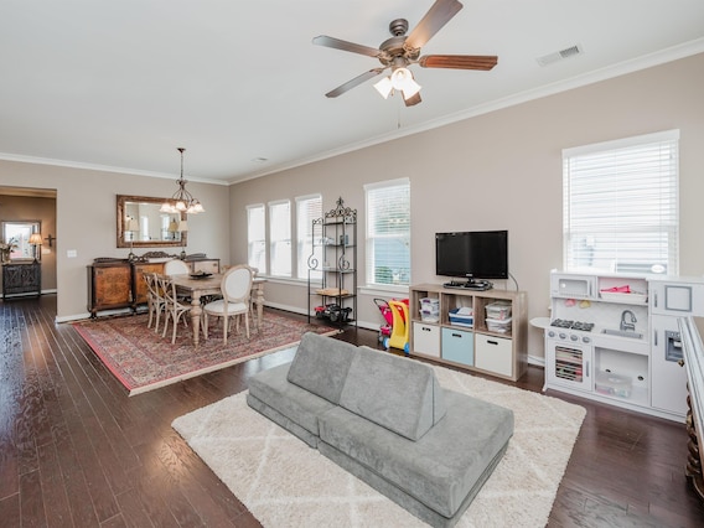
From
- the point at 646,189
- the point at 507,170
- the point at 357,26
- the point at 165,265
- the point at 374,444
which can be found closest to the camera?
the point at 374,444

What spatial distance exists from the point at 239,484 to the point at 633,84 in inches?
171

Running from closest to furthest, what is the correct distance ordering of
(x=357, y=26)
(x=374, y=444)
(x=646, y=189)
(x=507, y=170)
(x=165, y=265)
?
(x=374, y=444), (x=357, y=26), (x=646, y=189), (x=507, y=170), (x=165, y=265)

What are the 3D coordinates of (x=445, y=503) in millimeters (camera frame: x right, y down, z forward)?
(423, 1086, 1565)

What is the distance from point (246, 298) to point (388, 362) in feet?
10.5

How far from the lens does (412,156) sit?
4674mm

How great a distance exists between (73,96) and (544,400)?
534 cm

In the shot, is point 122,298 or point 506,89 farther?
point 122,298

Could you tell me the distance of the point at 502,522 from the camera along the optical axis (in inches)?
66.5

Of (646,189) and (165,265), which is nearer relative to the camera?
(646,189)

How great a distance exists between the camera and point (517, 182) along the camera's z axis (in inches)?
147

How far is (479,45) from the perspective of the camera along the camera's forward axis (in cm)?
271

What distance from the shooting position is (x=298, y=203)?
21.3ft

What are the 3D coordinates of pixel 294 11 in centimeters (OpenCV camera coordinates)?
(-38, -167, 228)

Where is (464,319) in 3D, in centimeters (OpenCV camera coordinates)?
(122, 60, 377)

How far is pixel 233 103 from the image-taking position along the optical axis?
12.3 ft

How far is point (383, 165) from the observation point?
5023 millimetres

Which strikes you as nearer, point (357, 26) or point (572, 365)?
point (357, 26)

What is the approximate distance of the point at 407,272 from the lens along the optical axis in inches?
193

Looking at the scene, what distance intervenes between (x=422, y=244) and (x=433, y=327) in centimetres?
118

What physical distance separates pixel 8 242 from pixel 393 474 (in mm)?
11464

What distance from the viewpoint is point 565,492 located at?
191 cm

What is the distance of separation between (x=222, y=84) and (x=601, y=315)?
416 cm
